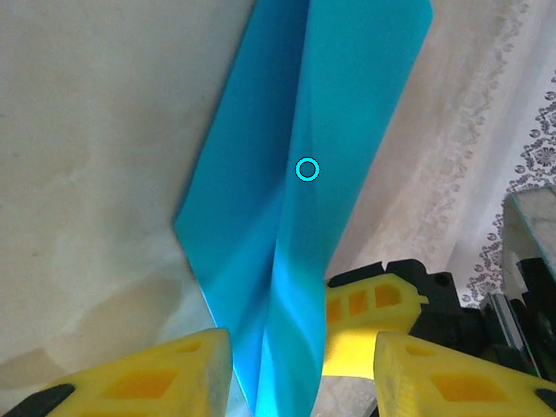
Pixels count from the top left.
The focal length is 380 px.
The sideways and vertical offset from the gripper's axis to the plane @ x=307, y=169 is 0.1 centimetres right and 3.4 centimetres up.
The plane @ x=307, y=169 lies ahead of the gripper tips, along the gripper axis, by 3.6 centimetres.
